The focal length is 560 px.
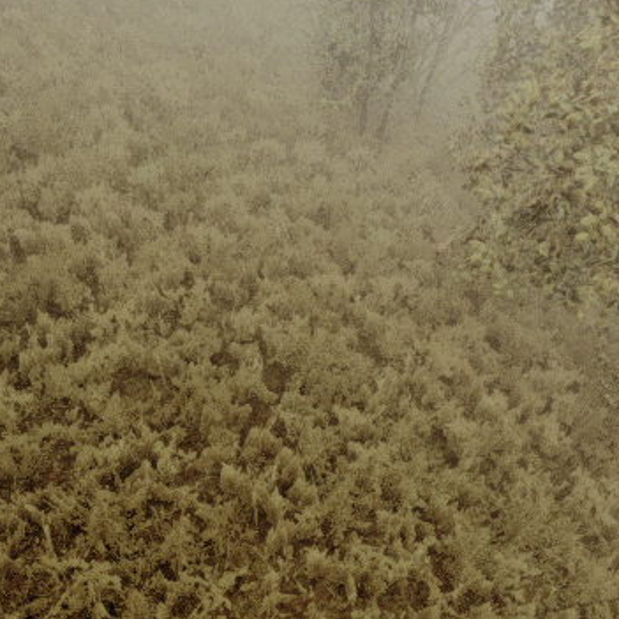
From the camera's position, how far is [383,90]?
1020 cm

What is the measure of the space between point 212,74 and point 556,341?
853 centimetres

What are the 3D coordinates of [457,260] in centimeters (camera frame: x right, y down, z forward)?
(233, -76, 852)

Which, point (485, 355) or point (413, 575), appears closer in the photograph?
point (413, 575)

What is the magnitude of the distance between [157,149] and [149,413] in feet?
17.0

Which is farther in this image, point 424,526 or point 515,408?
point 515,408

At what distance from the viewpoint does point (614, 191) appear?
5.59 meters

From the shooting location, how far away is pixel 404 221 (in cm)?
906

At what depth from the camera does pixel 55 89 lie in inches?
395

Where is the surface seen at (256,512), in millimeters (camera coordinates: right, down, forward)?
(-433, 1799, 5038)

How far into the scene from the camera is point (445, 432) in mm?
6121

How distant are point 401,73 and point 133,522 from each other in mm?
8882

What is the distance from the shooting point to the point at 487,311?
7.76 m

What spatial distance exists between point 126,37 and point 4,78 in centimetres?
276

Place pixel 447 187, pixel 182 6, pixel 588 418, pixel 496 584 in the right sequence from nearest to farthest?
pixel 496 584 → pixel 588 418 → pixel 447 187 → pixel 182 6

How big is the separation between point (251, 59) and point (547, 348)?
8.75m

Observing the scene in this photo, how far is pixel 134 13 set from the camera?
1275 centimetres

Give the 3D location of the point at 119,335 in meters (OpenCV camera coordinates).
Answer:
(-1.86, 0.28, 5.96)

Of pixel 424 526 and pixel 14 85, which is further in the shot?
pixel 14 85

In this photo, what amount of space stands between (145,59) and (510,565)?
11.2 m

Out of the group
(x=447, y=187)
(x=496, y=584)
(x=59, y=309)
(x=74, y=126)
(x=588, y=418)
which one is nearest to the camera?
(x=496, y=584)

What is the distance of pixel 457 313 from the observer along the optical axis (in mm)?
7852

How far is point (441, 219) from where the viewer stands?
9.04 m
